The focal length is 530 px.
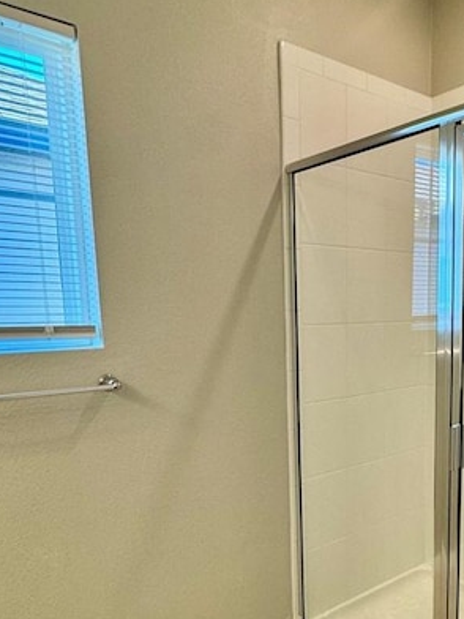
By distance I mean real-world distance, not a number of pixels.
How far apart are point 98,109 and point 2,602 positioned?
1.34m

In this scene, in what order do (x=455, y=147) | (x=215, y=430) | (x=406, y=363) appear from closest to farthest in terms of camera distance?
1. (x=455, y=147)
2. (x=215, y=430)
3. (x=406, y=363)

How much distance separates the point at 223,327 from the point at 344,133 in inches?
35.9

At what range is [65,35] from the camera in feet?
5.31

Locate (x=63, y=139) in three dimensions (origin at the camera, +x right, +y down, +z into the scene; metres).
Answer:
(-0.42, -0.42, 1.61)

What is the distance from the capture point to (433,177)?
5.66 ft

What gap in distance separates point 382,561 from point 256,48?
2006 mm

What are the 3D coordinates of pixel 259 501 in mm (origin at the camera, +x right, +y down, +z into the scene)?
(108, 705, 1865)

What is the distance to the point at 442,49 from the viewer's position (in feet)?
7.50

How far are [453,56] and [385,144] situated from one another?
0.77 meters

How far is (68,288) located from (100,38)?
2.21ft

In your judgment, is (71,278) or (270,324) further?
(270,324)

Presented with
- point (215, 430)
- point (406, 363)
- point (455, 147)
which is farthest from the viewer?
point (406, 363)

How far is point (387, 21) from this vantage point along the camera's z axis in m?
2.19

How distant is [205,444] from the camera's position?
1.76 metres

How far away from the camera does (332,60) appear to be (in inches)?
80.9

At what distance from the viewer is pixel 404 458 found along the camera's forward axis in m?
2.16

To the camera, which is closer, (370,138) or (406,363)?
(370,138)

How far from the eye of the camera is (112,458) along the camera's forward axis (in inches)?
63.4

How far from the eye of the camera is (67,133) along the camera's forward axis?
5.30 ft

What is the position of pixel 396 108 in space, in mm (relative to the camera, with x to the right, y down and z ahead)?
(697, -802, 2238)

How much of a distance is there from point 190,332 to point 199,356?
0.27 ft

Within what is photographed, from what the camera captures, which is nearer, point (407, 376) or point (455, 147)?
point (455, 147)
